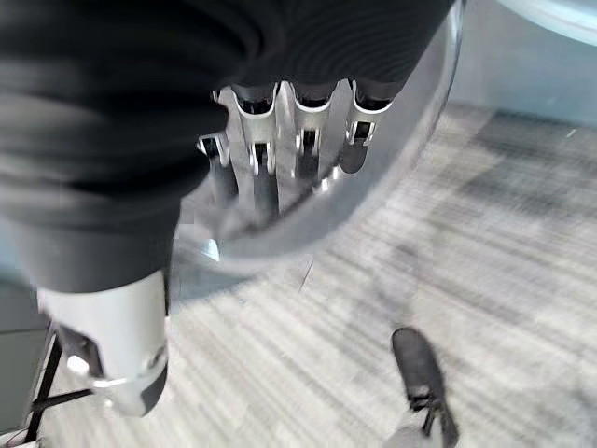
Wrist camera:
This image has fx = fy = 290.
Looking through the camera, the point at [429, 385] is about 45 cm away.
The distance between the lens and the point at [356, 407] is 53 cm.
The point at [481, 349] sits 45 cm from the camera.
A string stretched from the point at [286, 62] to the point at [481, 349] would measure 53 cm.
The camera is separated from the point at [46, 182] by 5 cm.
